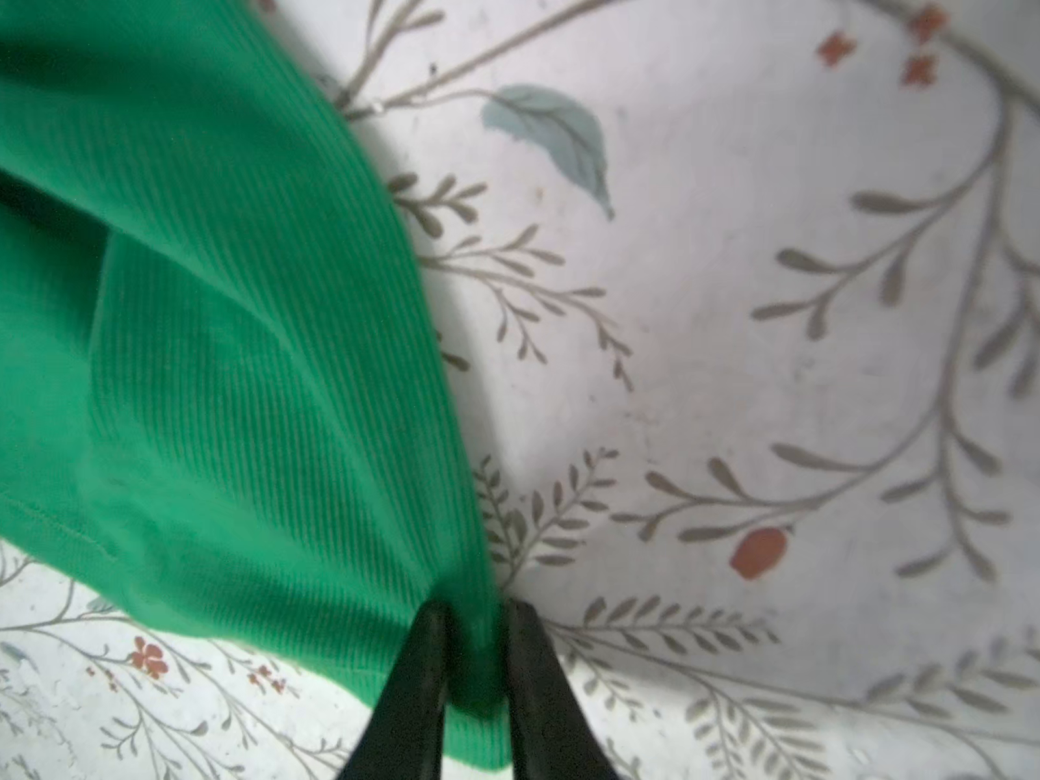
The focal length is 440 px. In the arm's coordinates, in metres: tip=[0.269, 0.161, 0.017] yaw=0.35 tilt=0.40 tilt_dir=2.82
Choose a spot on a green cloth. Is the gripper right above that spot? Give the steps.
Green cloth: at (164, 394)
Where the gripper would land: (474, 628)
Error right in the picture ≈ -0.065 m
Error up in the picture ≈ 0.047 m
Picture right, in the arm's axes = (cos(yaw), sin(yaw)) = (cos(0.35), sin(0.35)) = (0.939, 0.343)
Picture up, in the arm's axes = (-sin(yaw), cos(yaw)) = (-0.343, 0.939)
Move = error right × picture right + error up × picture up = -0.065 × (0.939, 0.343) + 0.047 × (-0.343, 0.939) = (-0.077, 0.022) m
Target = tip + move = (0.269, 0.161) + (-0.077, 0.022) = (0.192, 0.183) m
Length of the move = √((-0.077)² + 0.022²) = 0.080 m
Lined up (within 0.02 m)? 0.080 ≥ 0.02, so no
